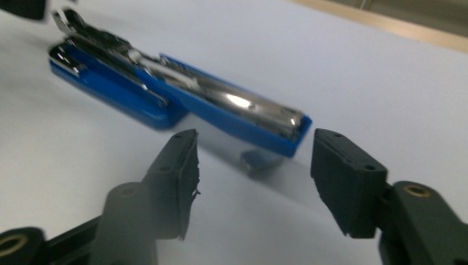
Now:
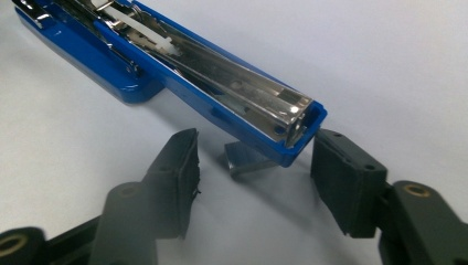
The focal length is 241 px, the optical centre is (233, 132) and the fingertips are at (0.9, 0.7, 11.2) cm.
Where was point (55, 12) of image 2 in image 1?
[92, 65]
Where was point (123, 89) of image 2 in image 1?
[155, 119]
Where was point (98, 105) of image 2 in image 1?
[132, 132]
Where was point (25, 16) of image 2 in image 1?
[61, 67]
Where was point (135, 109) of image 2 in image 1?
[163, 134]
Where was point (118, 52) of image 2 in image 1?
[152, 92]
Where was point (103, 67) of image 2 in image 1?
[137, 104]
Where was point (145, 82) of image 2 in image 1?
[172, 112]
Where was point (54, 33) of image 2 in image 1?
[90, 81]
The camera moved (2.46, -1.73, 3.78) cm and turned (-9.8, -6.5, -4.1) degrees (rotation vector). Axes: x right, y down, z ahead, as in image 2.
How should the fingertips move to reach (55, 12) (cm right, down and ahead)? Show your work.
In image 1: (92, 65)
Lens distortion: small
Without the rotation = (92, 65) rotated by (9.8, 6.5, 4.1) degrees = (125, 14)
Parallax in x = 125 − 55 = 70 px
Pixels from centre = 125 − 233 = -108 px
Depth = (focal length × move right − pixels from centre × move ahead) / parallax = (241 × 2.46 − (-108) × 3.78) / 70 = (592.86 − (-408.24)) / 70 = 1001.1 / 70 = 14.3 cm
Right of the camera ≈ -10.7 cm
Down from the camera ≈ -7.2 cm
From the fingertips = (right, down, depth) − fingertips = (-10.7, -7.2, 14.3) − (0.9, 0.7, 11.2) = (-11.6, -7.9, 3.1) cm
Between the fingers? no
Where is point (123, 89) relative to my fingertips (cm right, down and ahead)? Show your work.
In image 1: (155, 119)
Lens distortion: small
Without the rotation = (155, 119) rotated by (9.8, 6.5, 4.1) degrees = (185, 73)
Parallax in x = 185 − 123 = 62 px
Pixels from centre = 185 − 233 = -48 px
Depth = (focal length × move right − pixels from centre × move ahead) / parallax = (241 × 2.46 − (-48) × 3.78) / 62 = (592.86 − (-181.44)) / 62 = 774.3 / 62 = 12.5 cm
Right of the camera = (x − centre x) × depth / focal length = (123 − 233) × 12.5 / 241 = -5.7 cm
Down from the camera = (y − centre y) × depth / focal length = (89 − 132) × 12.5 / 241 = -2.2 cm
From the fingertips = (right, down, depth) − fingertips = (-5.7, -2.2, 12.5) − (0.9, 0.7, 11.2) = (-6.6, -2.9, 1.3) cm
Between the fingers? no
